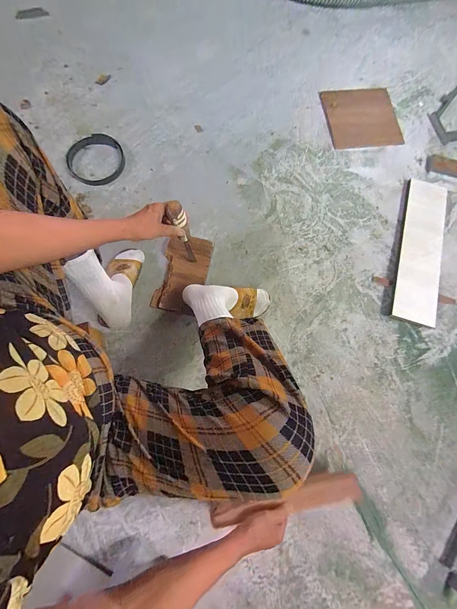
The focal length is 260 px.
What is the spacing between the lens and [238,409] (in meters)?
0.321

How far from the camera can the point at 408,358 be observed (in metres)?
0.692

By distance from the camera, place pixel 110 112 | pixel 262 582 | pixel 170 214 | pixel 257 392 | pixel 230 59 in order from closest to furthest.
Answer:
pixel 257 392 < pixel 170 214 < pixel 262 582 < pixel 110 112 < pixel 230 59

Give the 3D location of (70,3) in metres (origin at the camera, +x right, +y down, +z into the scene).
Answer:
(-0.506, -0.965, 0.832)

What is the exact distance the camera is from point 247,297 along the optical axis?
66.3 cm

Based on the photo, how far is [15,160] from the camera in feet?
1.167

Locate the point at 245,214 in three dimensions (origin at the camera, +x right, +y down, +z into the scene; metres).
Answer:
(0.050, -0.267, 0.772)

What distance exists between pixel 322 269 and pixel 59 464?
2.298ft

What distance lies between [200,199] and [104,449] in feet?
2.203

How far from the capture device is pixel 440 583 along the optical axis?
0.573 metres

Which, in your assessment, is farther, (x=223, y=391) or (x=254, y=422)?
(x=223, y=391)

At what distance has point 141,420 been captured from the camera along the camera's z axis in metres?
0.356

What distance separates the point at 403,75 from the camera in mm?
863

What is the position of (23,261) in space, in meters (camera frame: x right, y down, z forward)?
(-0.268, -0.056, 0.339)

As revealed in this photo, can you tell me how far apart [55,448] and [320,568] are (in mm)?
676

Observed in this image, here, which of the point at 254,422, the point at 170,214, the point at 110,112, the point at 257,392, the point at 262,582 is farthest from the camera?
the point at 110,112

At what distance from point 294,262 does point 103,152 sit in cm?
64.6

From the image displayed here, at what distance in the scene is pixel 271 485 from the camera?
27.6 centimetres

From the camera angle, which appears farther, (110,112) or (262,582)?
(110,112)

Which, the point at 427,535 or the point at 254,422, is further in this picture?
the point at 427,535

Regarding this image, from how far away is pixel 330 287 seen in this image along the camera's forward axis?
731 millimetres

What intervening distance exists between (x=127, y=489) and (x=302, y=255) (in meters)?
0.659

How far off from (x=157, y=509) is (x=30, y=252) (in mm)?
588
